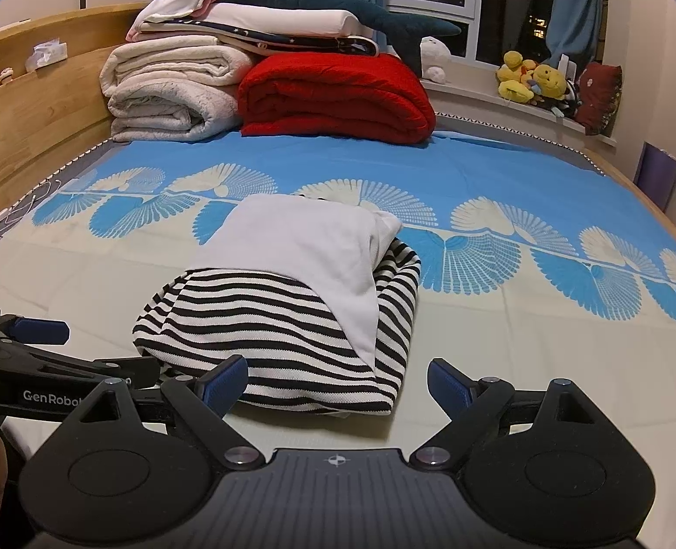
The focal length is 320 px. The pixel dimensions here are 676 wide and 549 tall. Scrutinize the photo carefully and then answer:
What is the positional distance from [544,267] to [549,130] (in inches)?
42.84

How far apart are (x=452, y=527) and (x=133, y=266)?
0.53m

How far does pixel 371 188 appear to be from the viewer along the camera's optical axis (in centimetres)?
64.5

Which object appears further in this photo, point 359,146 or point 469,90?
point 469,90

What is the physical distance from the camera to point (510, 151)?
3.054ft

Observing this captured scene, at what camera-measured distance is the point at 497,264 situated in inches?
18.45

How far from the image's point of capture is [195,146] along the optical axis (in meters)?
0.86

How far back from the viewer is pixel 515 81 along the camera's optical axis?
1.09m

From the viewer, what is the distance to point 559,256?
0.49 metres

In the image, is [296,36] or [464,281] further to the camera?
[296,36]

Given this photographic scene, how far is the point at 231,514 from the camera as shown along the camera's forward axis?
39mm

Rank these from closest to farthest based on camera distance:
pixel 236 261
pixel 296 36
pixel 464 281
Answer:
pixel 236 261 < pixel 464 281 < pixel 296 36

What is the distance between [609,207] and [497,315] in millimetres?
714

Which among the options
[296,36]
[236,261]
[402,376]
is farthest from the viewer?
[296,36]

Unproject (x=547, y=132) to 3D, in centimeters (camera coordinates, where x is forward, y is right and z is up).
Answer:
(113.2, 93.6, 64.3)

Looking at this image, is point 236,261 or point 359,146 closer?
point 236,261

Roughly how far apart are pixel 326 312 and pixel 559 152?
4.261ft

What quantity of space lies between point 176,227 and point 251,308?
0.33m

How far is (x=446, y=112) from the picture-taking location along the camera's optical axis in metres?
1.22

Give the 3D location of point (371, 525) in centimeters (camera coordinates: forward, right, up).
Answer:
(3.9, 0.5, -3.8)

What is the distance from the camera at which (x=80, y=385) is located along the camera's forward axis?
0.10 m

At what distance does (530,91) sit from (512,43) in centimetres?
91.3

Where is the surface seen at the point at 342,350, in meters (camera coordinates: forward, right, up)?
(0.287, 0.004, -0.068)
